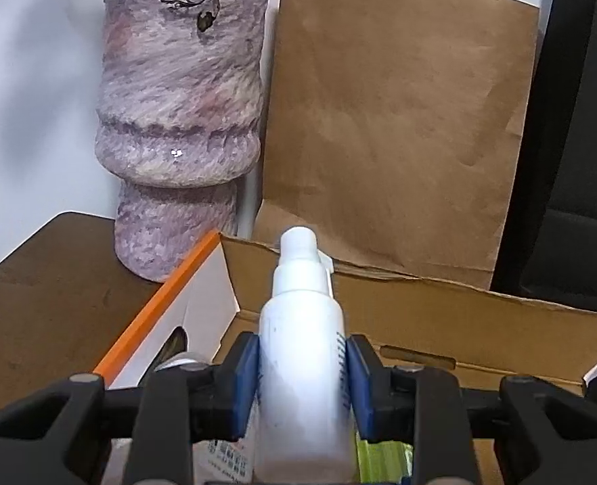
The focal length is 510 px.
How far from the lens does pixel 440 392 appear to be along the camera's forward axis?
0.092 meters

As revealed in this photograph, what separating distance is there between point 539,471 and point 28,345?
0.354 meters

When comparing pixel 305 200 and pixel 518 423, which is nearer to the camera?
pixel 518 423

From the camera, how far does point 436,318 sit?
35.7cm

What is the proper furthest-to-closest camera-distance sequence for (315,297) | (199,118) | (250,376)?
(199,118) > (315,297) > (250,376)

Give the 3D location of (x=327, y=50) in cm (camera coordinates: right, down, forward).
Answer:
(2.3, -15.0, 37.5)

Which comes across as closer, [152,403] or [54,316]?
[152,403]

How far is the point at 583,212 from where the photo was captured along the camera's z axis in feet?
1.090

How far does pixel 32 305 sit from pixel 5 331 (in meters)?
0.038

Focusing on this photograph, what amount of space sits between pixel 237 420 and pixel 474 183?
0.328 m

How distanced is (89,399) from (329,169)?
0.337m

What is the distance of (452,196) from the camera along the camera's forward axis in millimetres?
383

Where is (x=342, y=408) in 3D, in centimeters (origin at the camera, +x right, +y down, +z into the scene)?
(1.2, 4.4, 13.0)

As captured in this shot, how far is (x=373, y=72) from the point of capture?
0.368m

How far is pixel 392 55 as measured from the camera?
1.180 ft

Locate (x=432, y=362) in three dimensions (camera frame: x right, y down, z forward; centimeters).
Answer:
(10.3, 9.4, 37.5)

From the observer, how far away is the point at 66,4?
0.433 m

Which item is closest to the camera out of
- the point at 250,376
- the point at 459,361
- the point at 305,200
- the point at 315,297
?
the point at 250,376

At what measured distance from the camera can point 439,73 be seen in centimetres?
35.5

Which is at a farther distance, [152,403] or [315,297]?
[315,297]

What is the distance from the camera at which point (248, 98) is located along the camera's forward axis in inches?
14.42

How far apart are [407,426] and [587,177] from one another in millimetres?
301

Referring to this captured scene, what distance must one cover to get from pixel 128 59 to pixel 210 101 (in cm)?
6.6
